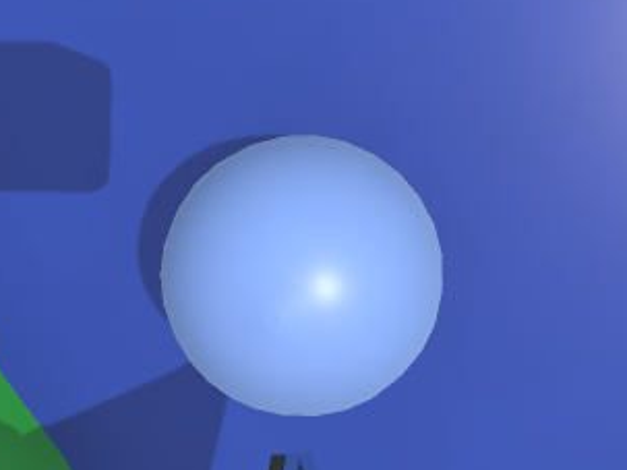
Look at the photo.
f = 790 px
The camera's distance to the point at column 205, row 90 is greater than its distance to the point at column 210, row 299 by 40 millimeters.
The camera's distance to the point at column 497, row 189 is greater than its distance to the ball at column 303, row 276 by 38 millimeters.
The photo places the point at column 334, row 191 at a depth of 117 millimeters.
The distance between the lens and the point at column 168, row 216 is 164 millimeters.
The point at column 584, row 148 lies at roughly 145 millimeters from the camera.
